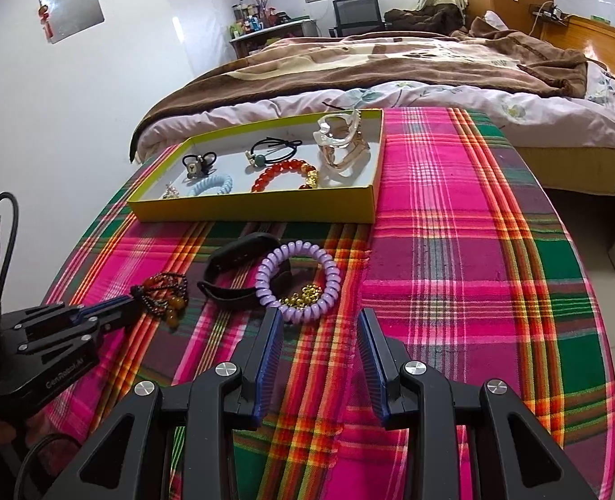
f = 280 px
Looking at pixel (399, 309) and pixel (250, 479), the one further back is pixel (399, 309).
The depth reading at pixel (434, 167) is 232mm.
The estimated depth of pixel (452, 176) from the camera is 218mm.
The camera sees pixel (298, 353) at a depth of 148mm.
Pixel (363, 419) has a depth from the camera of 114mm.
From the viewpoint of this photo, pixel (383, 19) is 1787mm away.
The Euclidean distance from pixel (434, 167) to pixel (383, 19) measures 2606mm.
